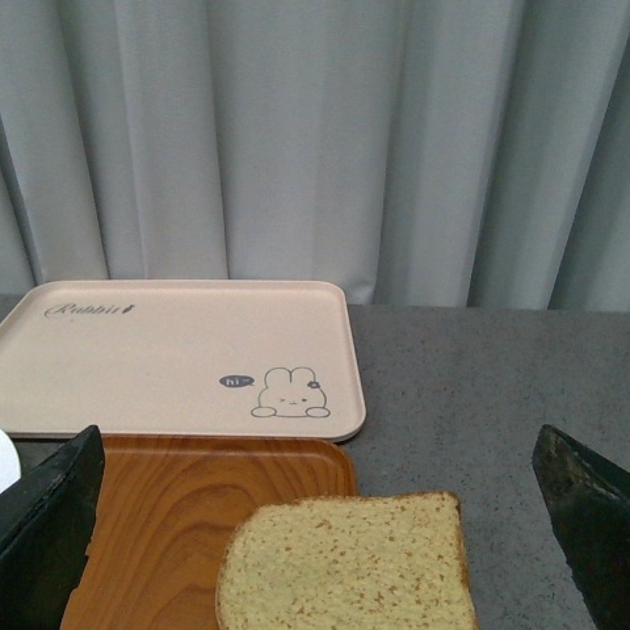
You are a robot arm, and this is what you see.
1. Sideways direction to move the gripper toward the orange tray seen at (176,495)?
Left
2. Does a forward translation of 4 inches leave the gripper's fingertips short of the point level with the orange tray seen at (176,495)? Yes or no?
Yes
